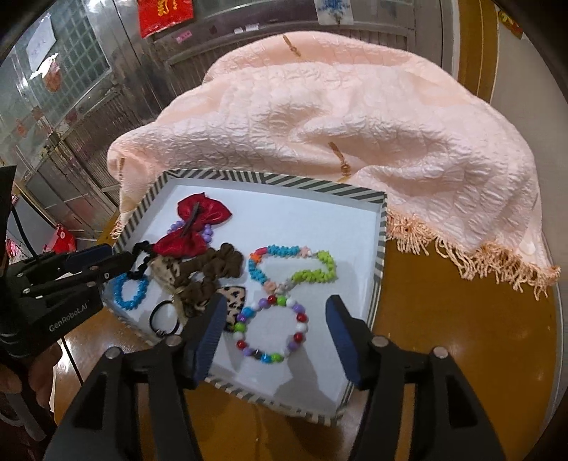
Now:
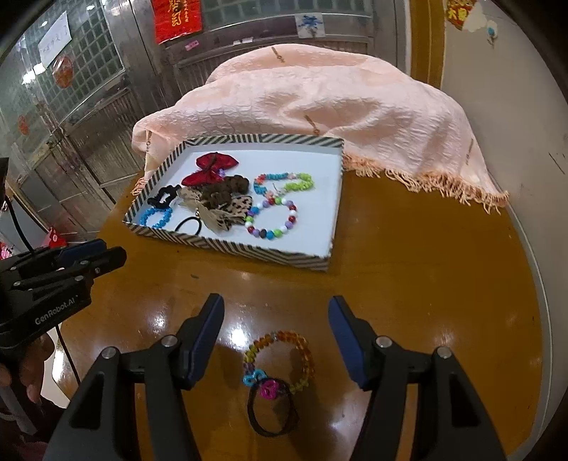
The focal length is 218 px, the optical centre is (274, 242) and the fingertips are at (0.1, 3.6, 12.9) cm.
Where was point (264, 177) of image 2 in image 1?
[264, 251]
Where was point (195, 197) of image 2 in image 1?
[169, 280]
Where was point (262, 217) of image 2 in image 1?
[258, 326]
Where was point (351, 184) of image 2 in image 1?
[389, 267]
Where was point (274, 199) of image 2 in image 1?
[276, 298]
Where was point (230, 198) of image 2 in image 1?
[214, 287]
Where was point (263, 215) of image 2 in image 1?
[259, 321]
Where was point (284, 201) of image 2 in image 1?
[290, 303]
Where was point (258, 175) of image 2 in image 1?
[257, 247]
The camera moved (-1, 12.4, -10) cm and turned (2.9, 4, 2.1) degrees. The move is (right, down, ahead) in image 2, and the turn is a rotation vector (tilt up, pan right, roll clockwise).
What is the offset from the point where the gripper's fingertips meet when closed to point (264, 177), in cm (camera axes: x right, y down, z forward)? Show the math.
In image 1: (264, 251)
Lens distortion: small
With the camera's turn undone = (264, 251) rotated by (-2.9, -4, -2.1) degrees = (249, 263)
Disparity in y = 263 - 177 = 86 px
Pixels from centre = 263 - 242 = 21 px
Depth = (focal length * move down - pixels from centre * move ahead) / disparity = (218 * 12.4 - 21 * (-10)) / 86 = (2703.2 - (-210)) / 86 = 2913.2 / 86 = 33.9 cm
Right of the camera ~ -1.7 cm
Down from the camera ~ -10.5 cm
From the fingertips = (right, down, depth) - fingertips = (-1.7, -10.5, 33.9) - (0.1, 3.6, 12.9) = (-1.8, -14.1, 21.0) cm
Between the fingers? no
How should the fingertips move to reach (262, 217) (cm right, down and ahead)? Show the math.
In image 1: (258, 326)
Lens distortion: small
With the camera's turn undone = (258, 326) rotated by (-2.9, -4, -2.1) degrees = (245, 340)
Disparity in y = 340 - 217 = 123 px
Pixels from centre = 340 - 242 = 98 px
Depth = (focal length * move down - pixels from centre * move ahead) / disparity = (218 * 12.4 - 98 * (-10)) / 123 = (2703.2 - (-980)) / 123 = 3683.2 / 123 = 29.9 cm
Right of the camera = (x - centre x) * depth / focal length = (262 - 274) * 29.9 / 218 = -1.6 cm
Down from the camera = (y - centre y) * depth / focal length = (217 - 242) * 29.9 / 218 = -3.4 cm
From the fingertips = (right, down, depth) - fingertips = (-1.6, -3.4, 29.9) - (0.1, 3.6, 12.9) = (-1.7, -7.0, 17.0) cm
Between the fingers? no
